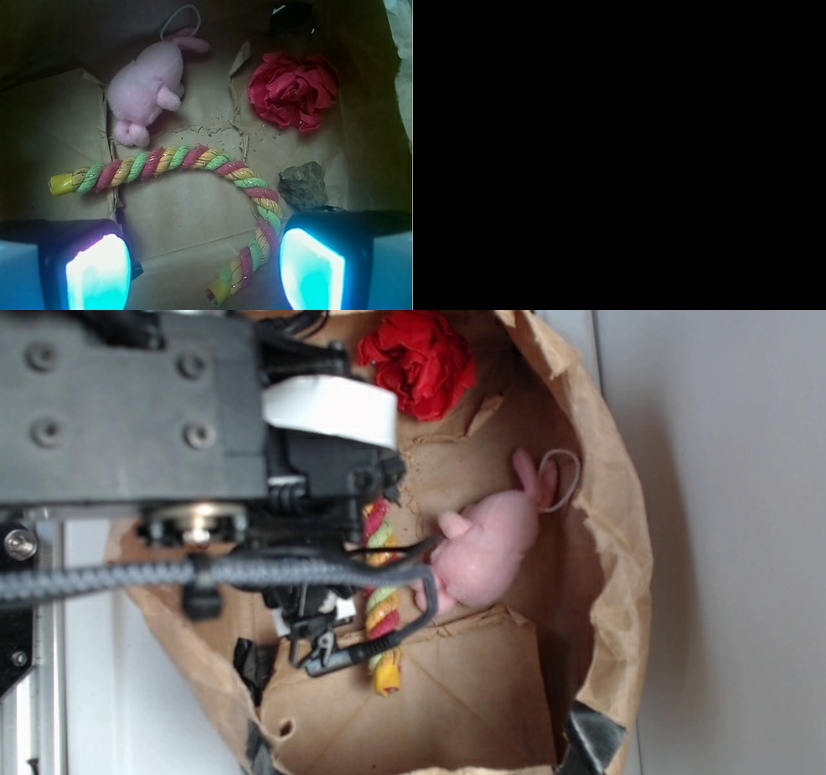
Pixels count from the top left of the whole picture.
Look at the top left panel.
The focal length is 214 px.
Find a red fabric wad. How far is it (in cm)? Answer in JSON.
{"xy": [294, 90], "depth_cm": 13.6}
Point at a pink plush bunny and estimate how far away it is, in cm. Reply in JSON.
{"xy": [144, 88], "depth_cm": 13.9}
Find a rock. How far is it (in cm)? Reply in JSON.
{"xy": [304, 186], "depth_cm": 14.6}
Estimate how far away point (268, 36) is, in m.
0.176
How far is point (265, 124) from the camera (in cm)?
17.7
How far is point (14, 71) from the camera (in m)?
0.154
